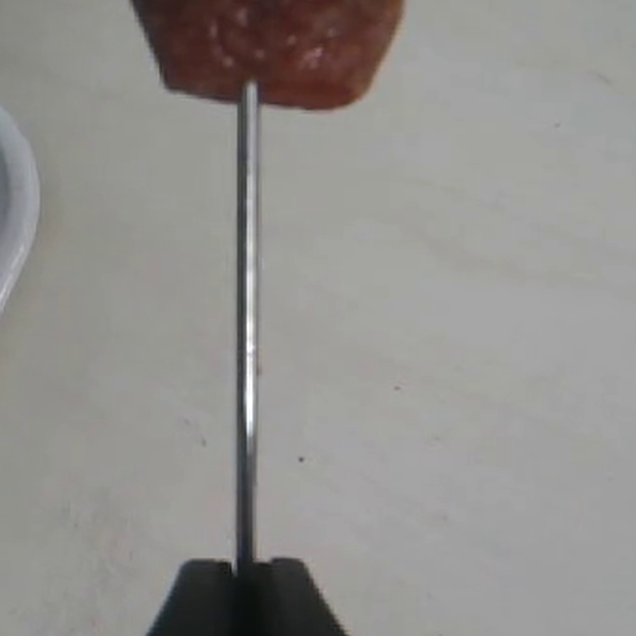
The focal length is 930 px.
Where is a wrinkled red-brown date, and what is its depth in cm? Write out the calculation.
Position in the image: (299, 21)
Edges: (147, 30), (393, 30)
Apparent size = 393 - 147 = 246 px
True size ~ 2.7 cm
Distance from the camera = focal length * true size / apparent size = 930 * 2.7 / 246 = 10.2 cm
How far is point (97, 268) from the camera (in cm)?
21.6
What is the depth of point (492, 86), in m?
0.19
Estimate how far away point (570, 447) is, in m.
0.18
